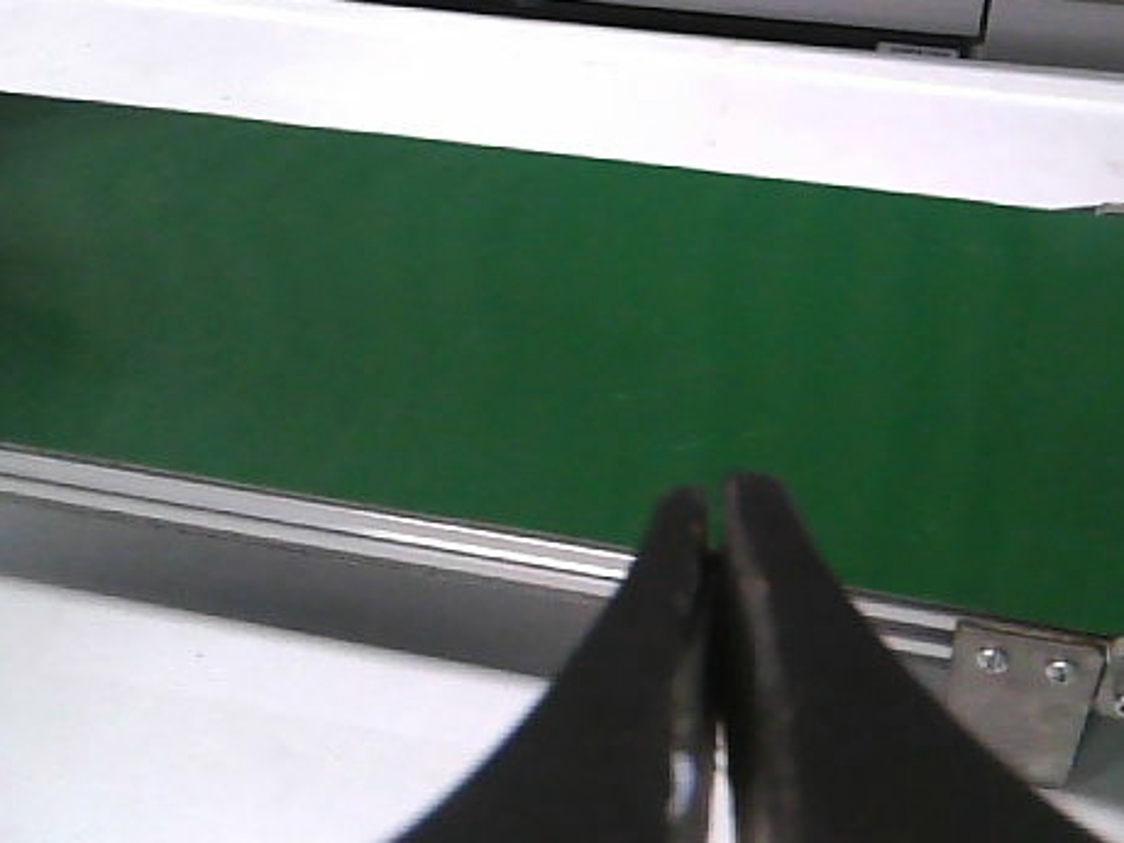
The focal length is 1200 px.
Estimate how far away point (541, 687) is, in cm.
34.8
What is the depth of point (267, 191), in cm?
40.8
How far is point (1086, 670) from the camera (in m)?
0.28
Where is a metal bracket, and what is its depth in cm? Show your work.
Pixel: (1022, 680)
Edge pixels: (949, 688), (1088, 716)
Size in the image = √((1088 − 949)² + (716 − 688)²) = 142 px
Actual size ≈ 3.3 cm
Distance = focal length × actual size ÷ size in the image = 1200 × 3.3 ÷ 142 = 27.9 cm
